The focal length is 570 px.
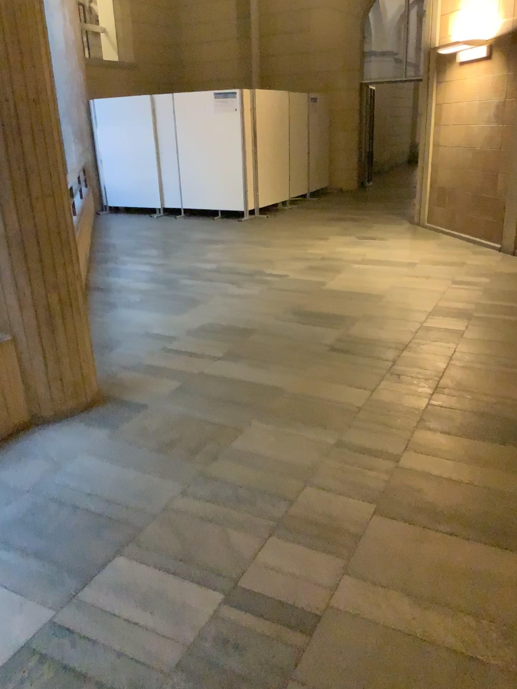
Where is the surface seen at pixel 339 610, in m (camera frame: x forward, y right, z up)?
(1.77, 0.25, -0.85)

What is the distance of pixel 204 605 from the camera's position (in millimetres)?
1800

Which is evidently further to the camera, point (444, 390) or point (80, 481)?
point (444, 390)

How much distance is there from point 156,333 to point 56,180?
1.63m

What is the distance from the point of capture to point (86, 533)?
2145mm

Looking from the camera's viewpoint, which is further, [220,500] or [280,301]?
[280,301]

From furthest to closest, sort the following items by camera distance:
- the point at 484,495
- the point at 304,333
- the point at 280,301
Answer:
1. the point at 280,301
2. the point at 304,333
3. the point at 484,495

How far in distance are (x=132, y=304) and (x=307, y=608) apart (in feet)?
11.3

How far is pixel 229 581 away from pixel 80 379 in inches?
61.5

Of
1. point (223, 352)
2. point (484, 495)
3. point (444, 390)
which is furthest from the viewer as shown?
point (223, 352)

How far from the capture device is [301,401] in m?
3.13

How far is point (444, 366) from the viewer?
3.50 meters

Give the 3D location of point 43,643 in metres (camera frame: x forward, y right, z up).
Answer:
(1.69, -0.63, -0.90)

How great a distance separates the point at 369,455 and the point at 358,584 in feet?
2.63

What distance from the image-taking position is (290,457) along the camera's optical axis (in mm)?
2604

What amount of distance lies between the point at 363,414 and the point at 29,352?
1725 millimetres

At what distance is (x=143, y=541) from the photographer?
210 cm

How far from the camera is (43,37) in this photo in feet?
8.31

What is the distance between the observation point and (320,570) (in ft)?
6.34

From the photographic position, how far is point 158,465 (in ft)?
8.42

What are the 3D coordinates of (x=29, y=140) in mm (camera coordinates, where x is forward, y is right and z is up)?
(2598, -1033, 894)

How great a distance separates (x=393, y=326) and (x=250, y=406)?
1605 millimetres

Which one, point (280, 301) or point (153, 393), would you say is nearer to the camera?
point (153, 393)
